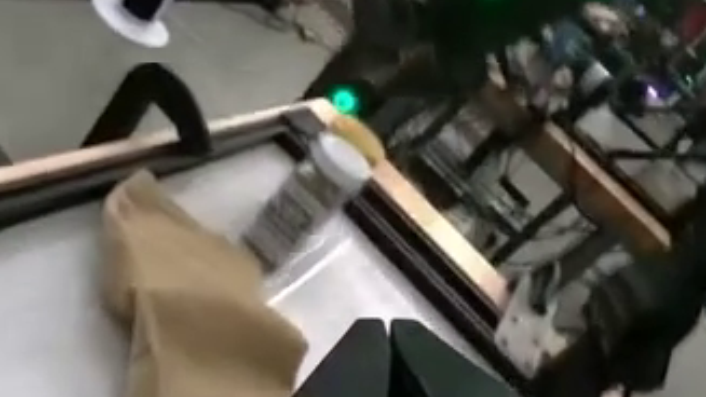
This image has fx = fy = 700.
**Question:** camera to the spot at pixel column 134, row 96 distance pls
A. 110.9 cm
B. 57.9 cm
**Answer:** B. 57.9 cm

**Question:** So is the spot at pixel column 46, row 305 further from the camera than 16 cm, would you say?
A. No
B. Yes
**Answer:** B. Yes

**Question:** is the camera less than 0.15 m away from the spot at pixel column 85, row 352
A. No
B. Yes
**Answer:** A. No

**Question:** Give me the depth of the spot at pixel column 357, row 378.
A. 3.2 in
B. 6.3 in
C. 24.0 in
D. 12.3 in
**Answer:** A. 3.2 in

